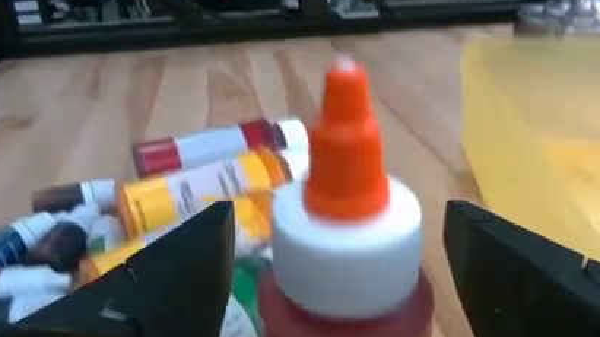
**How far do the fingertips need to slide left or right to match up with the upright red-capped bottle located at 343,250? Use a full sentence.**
Measured sideways from the fingers, the position of the upright red-capped bottle located at 343,250 is 0.4 cm left.

